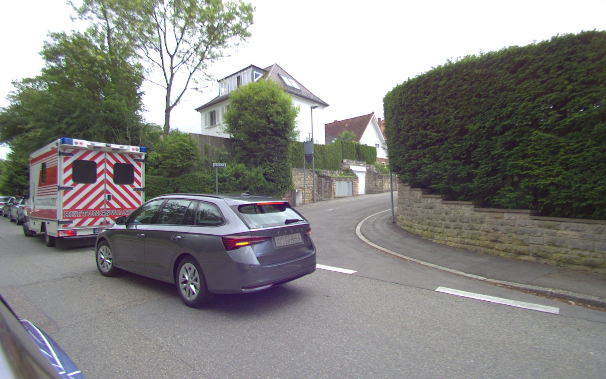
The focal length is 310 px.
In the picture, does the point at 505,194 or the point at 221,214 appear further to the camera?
the point at 505,194

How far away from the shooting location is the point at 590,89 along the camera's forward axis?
5109 mm

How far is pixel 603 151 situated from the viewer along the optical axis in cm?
504

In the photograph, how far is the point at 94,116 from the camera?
789 inches

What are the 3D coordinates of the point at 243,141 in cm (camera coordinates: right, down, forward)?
(-369, -305, 2120)

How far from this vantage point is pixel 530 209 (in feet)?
21.1

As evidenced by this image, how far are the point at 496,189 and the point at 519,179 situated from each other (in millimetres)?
772

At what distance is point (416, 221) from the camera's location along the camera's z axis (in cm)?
915

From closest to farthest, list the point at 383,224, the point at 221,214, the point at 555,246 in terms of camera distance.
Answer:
the point at 221,214, the point at 555,246, the point at 383,224

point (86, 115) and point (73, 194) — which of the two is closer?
point (73, 194)

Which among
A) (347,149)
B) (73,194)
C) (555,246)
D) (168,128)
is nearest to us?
(555,246)

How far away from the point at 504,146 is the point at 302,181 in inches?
662

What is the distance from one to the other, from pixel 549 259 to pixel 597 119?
246 cm

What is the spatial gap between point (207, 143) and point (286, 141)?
489 cm

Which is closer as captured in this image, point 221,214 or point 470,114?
point 221,214

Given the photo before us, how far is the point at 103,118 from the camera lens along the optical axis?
60.4 ft

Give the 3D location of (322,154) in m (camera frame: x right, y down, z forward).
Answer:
(1.91, -2.68, 25.42)

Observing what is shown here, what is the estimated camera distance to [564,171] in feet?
18.3

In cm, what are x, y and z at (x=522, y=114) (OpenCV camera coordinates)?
(426, -136, 600)

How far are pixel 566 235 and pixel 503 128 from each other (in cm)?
220

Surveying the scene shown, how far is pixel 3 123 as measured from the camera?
2175 centimetres

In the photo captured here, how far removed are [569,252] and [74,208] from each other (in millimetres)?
11015

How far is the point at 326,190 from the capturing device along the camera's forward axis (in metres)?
23.8
